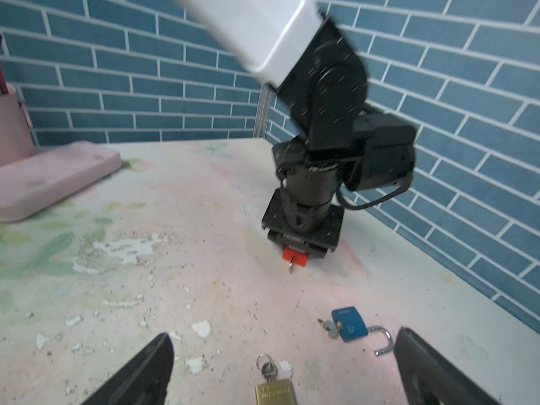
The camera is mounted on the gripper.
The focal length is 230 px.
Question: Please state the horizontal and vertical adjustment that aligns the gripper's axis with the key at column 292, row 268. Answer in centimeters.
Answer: To line the gripper up with the key at column 292, row 268 in its own frame, it should move 2.1 cm right and 15.2 cm down.

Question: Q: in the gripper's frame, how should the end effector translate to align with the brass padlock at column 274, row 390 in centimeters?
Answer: The move is 0.5 cm left and 15.8 cm down.

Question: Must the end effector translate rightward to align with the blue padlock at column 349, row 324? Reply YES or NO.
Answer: YES

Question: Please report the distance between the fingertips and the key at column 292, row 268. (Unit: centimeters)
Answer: Around 27.2 cm, I'd say.

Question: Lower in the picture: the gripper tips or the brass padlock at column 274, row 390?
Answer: In the picture, the brass padlock at column 274, row 390 appears lower than the gripper tips.

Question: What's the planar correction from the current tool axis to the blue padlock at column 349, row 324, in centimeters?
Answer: The in-plane displacement from the gripper axis to the blue padlock at column 349, row 324 amounts to 9.0 cm right and 16.6 cm down.

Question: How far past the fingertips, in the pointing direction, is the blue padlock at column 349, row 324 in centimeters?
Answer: The blue padlock at column 349, row 324 is 14.0 cm ahead.

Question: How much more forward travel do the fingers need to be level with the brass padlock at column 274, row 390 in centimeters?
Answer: Approx. 6.3 cm.

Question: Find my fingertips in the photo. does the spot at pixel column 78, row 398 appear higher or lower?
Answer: In the photo, the spot at pixel column 78, row 398 appears lower than the fingertips.

